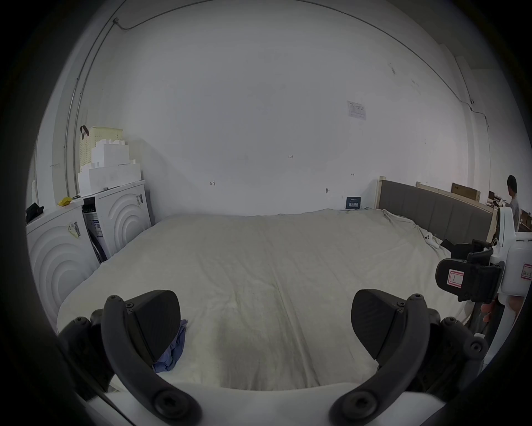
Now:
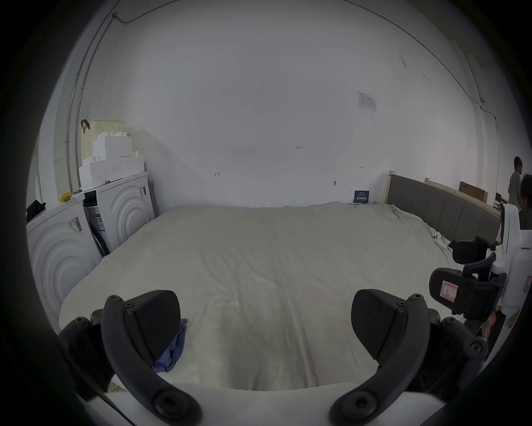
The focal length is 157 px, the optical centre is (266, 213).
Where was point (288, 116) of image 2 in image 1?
[281, 126]
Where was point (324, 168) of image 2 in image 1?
[316, 176]
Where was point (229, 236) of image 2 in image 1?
[225, 242]
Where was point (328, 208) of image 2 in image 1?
[321, 214]
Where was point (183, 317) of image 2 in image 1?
[183, 318]
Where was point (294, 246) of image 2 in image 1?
[289, 251]
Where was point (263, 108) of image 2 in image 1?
[257, 119]
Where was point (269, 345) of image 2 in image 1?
[267, 343]
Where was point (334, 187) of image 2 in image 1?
[325, 195]
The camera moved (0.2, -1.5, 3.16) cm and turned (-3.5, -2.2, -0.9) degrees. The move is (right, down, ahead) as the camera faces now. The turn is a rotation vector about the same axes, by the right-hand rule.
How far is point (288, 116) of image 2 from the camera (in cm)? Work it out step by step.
Match in image 1: (281, 126)
Lens distortion: too large to triangulate
Depth by eye ~ 106.1 cm
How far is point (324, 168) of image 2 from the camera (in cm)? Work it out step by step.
Match in image 1: (316, 176)
Lens distortion: small
Without the rotation = (316, 176) rotated by (3.5, 2.2, 0.9) degrees = (324, 166)
Shift in y = 166 - 168 = -2 px, too small to triangulate
Depth by eye ~ 121.6 cm
